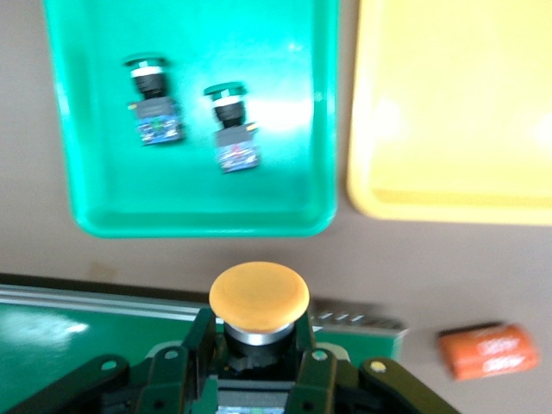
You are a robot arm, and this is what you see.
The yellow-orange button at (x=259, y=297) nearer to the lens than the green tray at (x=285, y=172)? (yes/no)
yes
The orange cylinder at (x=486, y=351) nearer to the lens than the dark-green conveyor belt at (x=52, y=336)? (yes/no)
no
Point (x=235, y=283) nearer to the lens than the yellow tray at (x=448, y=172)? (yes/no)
yes
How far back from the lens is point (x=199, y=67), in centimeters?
31.6cm from the camera.
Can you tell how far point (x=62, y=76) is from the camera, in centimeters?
29.5cm from the camera.
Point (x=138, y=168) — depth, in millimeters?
That's 334mm.
